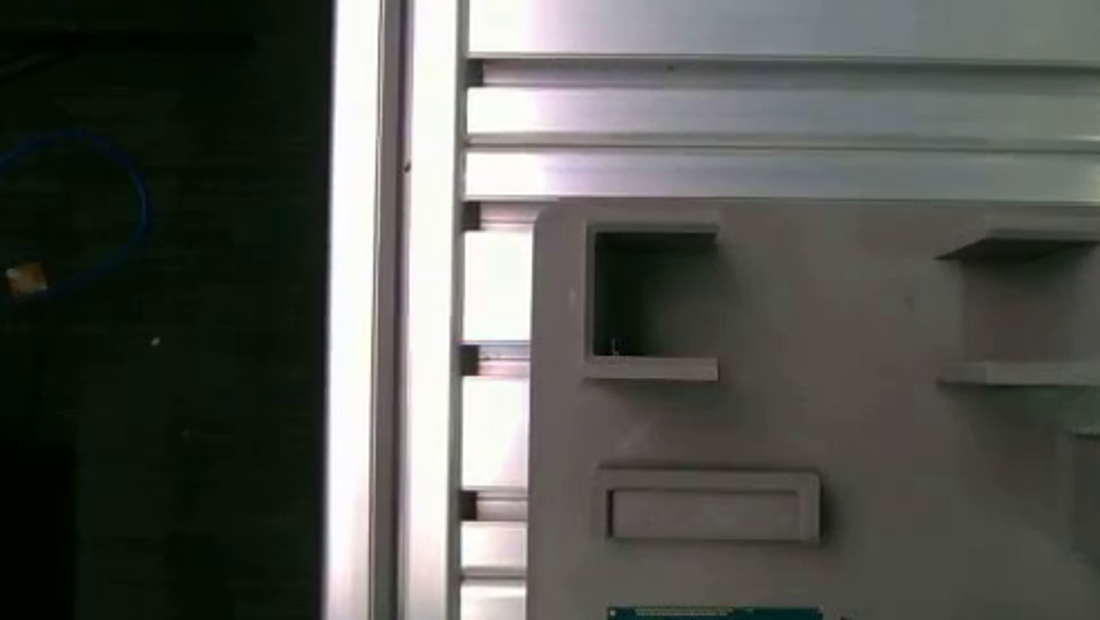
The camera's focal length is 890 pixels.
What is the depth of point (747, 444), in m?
0.240
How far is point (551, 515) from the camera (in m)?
0.239
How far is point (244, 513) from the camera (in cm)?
109.4
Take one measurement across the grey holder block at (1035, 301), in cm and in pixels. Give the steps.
True span ≈ 3.9 cm
Edges: (1035, 215), (1035, 383)
Apparent span = 383 - 215 = 168 px
